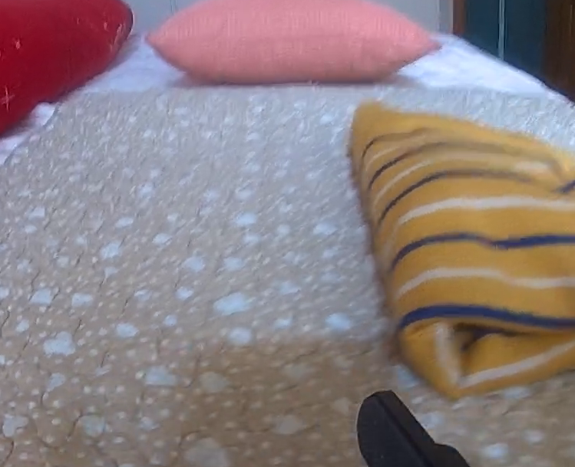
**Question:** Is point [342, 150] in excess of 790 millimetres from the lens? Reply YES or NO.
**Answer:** NO.

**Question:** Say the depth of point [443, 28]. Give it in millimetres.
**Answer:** About 2627 millimetres from the camera.

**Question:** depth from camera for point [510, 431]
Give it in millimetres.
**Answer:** About 181 millimetres.

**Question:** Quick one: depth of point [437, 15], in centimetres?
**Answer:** Somewhere near 209.1 centimetres.

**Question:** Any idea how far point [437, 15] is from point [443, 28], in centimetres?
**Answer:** About 61.1 centimetres.

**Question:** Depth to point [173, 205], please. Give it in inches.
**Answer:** 14.1 inches.

